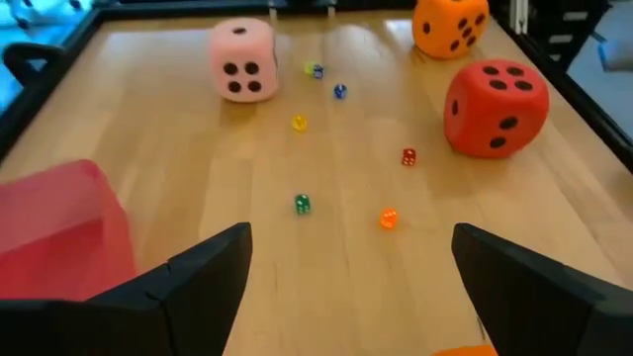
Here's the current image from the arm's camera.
### The gripper needs to line up with the pink bin at x=66, y=255; what side-to-side move does that take?
left by 258 mm

### Compared with the jaws, is the pale pink die at x=242, y=36 on the left or the right?
left

### What lateral correction lines the TCP up with the red die at x=497, y=97?
right by 177 mm

### In camera terms, does the TCP go up or down to point at the pale pink die at x=242, y=36?
up

### If the end effector travels 500 mm straight along where it's pointed, does it stop short of the pale pink die at x=242, y=36? Reply YES or NO.
NO

